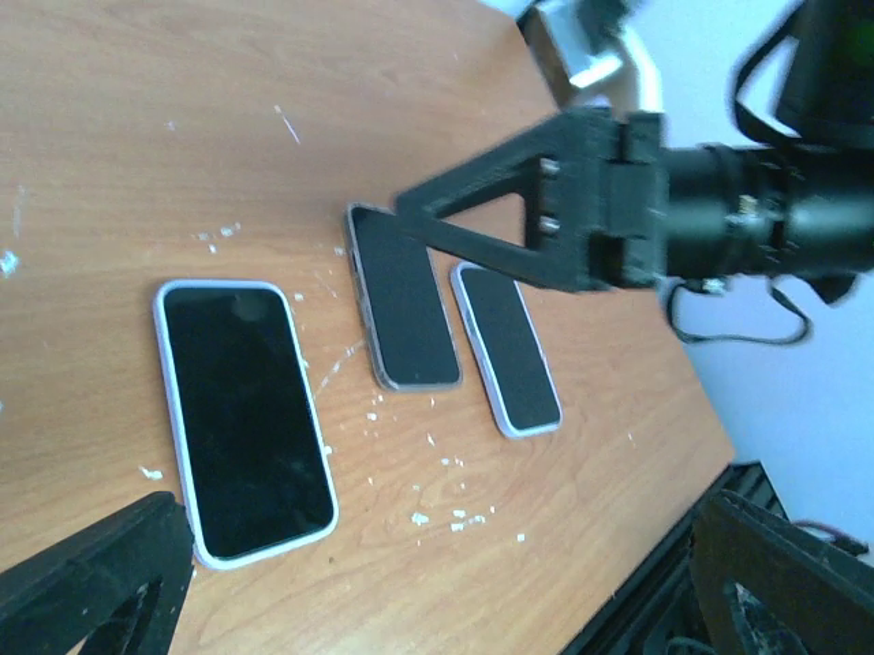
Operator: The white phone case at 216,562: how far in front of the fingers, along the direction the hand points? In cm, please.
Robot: 10.6 cm
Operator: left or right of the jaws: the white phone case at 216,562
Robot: left
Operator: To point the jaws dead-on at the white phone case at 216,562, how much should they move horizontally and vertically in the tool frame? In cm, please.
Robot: 10.3 cm to the left / 13.1 cm down
